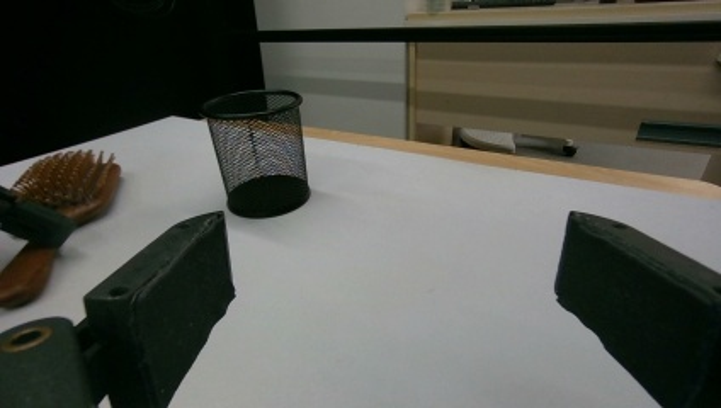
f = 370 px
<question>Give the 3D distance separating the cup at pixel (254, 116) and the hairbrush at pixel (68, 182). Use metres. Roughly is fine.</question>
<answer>0.22</answer>
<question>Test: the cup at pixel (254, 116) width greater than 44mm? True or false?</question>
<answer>True</answer>
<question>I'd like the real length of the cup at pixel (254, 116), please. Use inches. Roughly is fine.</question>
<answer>5</answer>
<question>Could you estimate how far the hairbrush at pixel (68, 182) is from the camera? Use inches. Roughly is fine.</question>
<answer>14</answer>
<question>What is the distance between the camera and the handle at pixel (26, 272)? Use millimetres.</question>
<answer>259</answer>
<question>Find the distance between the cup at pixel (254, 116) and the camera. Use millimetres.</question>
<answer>295</answer>
